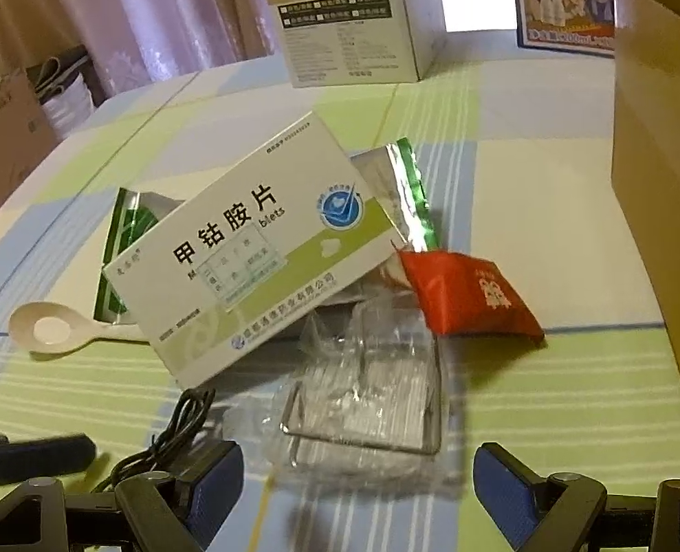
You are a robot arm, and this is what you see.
Prompt: Range to pixel (548, 27)?
Response: Roughly 17.0 inches.

Prompt: What distance is pixel (207, 18) from the camera at?
Response: Roughly 50.7 inches.

Prompt: Tell me: the red packet located at (468, 293) or the beige spoon located at (56, 327), which is nearer the camera?
Response: The red packet.

Prompt: Of pixel (347, 281) and pixel (167, 13), which has the smaller depth?
Response: Pixel (347, 281).

Prompt: Tell me how far into the scene pixel (141, 313) sits, measured from the camera.
Response: Roughly 8.5 inches.

Prompt: Looking at this photo, what's the depth of pixel (455, 148)?
Response: Roughly 13.3 inches.

Prompt: Depth reading at pixel (621, 389)?
Response: Roughly 7.1 inches.

